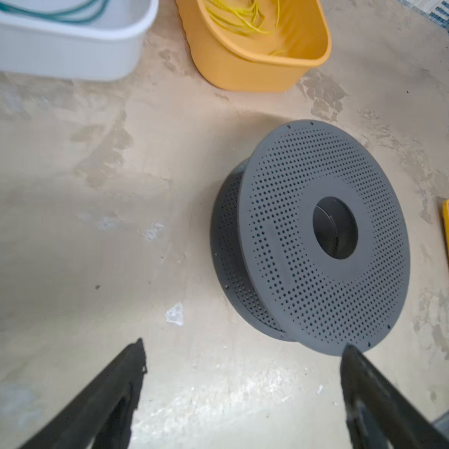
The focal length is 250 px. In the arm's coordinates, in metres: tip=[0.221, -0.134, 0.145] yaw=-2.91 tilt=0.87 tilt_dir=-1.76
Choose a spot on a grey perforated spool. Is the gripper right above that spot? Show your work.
Grey perforated spool: pixel (329, 298)
Going straight down, the gripper lands at: (168, 330)
Gap right in the picture ≈ 0.113 m
Gap up in the picture ≈ 0.023 m
Picture right, in the arm's axes = (cos(yaw), sin(yaw)) = (cos(-2.91), sin(-2.91)) = (-0.973, -0.230)
Picture up, in the arm's axes = (-sin(yaw), cos(yaw)) = (0.230, -0.973)
Move = gap right × picture right + gap up × picture up = 0.113 × (-0.973, -0.230) + 0.023 × (0.230, -0.973) = (-0.105, -0.048) m
Goal = tip + move = (0.221, -0.134) + (-0.105, -0.048) = (0.116, -0.182) m
Distance to move = √((-0.105)² + (-0.048)²) = 0.115 m
Lined up (within 0.02 m)? 0.115 ≥ 0.02, so no
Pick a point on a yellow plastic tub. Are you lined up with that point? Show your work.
Yellow plastic tub: pixel (235, 63)
Going straight down, the gripper lands at: (168, 330)
Gap right in the picture ≈ 0.033 m
Gap up in the picture ≈ 0.224 m
Picture right, in the arm's axes = (cos(yaw), sin(yaw)) = (cos(-2.91), sin(-2.91)) = (-0.973, -0.230)
Picture up, in the arm's axes = (-sin(yaw), cos(yaw)) = (0.230, -0.973)
Move = gap right × picture right + gap up × picture up = 0.033 × (-0.973, -0.230) + 0.224 × (0.230, -0.973) = (0.019, -0.226) m
Goal = tip + move = (0.221, -0.134) + (0.019, -0.226) = (0.240, -0.360) m
Distance to move = √(0.019² + (-0.226)²) = 0.227 m
Lined up (within 0.02 m)? 0.227 ≥ 0.02, so no
